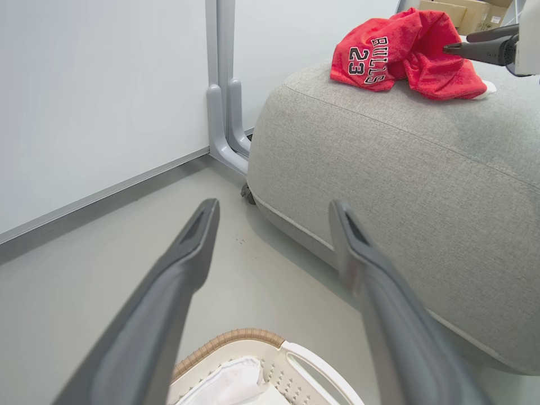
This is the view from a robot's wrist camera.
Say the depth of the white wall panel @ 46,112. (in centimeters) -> 46.1 cm from the camera.
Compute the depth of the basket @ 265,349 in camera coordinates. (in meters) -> Roughly 0.335 m from the viewpoint.
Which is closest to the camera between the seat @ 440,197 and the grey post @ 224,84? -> The seat is closer to the camera.
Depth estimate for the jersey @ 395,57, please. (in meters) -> I'd say 0.365 m.
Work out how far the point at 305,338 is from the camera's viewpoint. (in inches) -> The depth is 18.9 in.
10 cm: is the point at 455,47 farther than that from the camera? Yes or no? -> yes
